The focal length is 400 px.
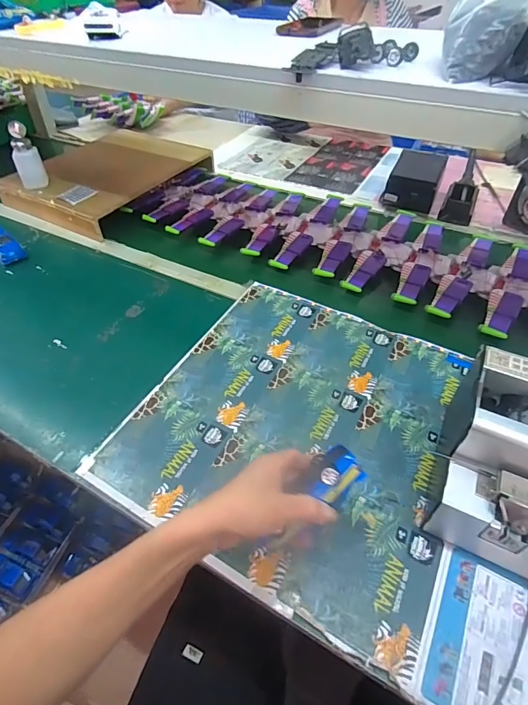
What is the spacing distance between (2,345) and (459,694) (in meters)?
0.750

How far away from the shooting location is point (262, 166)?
1174 millimetres

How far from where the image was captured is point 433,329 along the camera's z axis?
72.7cm

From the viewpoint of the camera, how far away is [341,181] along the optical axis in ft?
3.586

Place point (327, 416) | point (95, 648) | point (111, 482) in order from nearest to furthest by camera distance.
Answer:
point (95, 648)
point (111, 482)
point (327, 416)

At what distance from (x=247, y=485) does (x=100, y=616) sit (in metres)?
0.164

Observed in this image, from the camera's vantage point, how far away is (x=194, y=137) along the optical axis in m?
1.419

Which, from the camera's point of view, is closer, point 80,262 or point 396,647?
point 396,647

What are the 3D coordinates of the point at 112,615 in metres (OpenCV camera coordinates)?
(-0.131, 0.227, 0.356)

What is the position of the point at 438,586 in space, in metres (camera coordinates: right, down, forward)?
(0.184, 0.246, 0.440)

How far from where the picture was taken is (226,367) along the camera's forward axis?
0.635m

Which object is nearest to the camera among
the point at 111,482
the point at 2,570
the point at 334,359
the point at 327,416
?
the point at 111,482

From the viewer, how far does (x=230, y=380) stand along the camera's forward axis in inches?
24.29

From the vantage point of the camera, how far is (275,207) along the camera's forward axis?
950mm

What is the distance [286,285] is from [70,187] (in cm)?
57.3

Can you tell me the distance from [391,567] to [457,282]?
20.41 inches

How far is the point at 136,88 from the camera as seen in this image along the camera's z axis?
113.5cm

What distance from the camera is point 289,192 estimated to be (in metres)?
1.018

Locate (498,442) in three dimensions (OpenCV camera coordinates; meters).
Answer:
(0.248, 0.095, 0.435)

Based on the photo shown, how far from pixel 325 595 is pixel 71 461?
0.349 meters

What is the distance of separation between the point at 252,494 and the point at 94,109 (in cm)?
143.5

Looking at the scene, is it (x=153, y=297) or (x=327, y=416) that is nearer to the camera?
(x=327, y=416)

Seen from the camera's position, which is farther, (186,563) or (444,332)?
(444,332)
